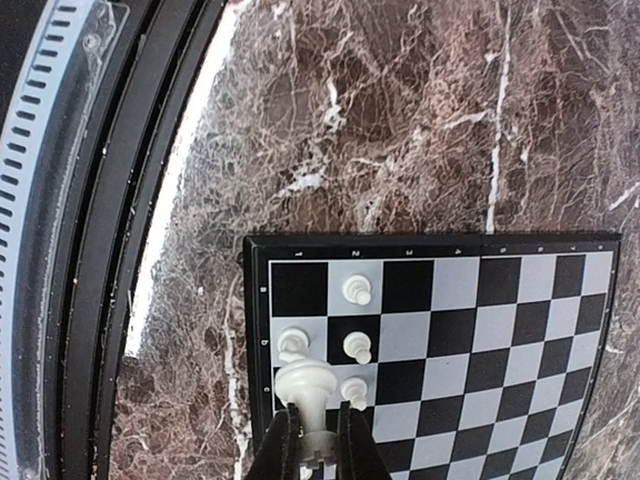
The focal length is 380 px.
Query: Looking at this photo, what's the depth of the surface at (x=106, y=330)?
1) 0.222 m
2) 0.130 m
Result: 1
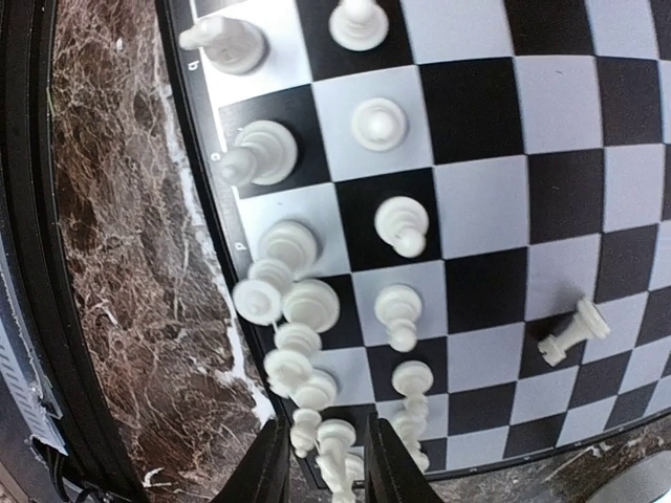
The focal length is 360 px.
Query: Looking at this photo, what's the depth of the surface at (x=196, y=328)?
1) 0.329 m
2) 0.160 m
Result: 2
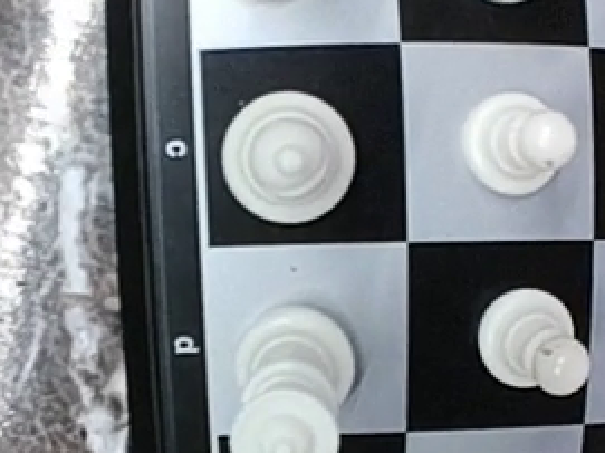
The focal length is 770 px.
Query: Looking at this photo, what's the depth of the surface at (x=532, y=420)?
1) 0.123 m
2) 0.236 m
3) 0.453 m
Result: 1
